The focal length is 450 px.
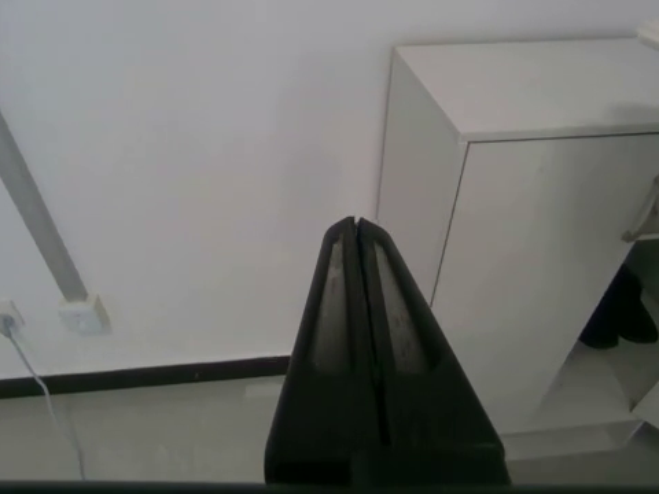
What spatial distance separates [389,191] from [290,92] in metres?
0.215

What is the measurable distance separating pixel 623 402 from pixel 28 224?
3.899 ft

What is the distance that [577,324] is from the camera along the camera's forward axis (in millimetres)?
664

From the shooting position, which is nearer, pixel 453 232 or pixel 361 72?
pixel 453 232

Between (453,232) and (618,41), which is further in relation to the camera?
(618,41)

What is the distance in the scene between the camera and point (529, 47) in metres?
0.622

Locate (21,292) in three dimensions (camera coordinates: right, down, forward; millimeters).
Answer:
(-601, 90, 856)

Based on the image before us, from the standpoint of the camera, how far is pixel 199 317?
3.156ft

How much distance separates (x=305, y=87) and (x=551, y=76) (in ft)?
1.082

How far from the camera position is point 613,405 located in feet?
3.074

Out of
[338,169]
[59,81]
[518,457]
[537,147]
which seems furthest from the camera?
[518,457]

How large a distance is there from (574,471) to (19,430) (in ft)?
4.106

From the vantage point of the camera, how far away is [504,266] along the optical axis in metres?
0.540

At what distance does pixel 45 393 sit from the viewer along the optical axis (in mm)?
1001

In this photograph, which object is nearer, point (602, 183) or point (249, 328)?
point (602, 183)

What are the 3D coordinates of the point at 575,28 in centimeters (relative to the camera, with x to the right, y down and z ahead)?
(36.2, -32.2, 66.7)

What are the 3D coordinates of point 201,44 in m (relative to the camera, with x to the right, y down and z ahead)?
(-0.176, -0.278, 0.613)

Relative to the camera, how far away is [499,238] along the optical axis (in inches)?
19.90

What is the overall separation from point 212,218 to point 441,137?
0.465m

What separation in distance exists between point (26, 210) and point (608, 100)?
82.9 centimetres

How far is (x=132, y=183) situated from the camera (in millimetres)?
733

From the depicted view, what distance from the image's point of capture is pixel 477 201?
46.3cm

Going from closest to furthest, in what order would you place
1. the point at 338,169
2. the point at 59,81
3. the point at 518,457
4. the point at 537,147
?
1. the point at 537,147
2. the point at 59,81
3. the point at 338,169
4. the point at 518,457
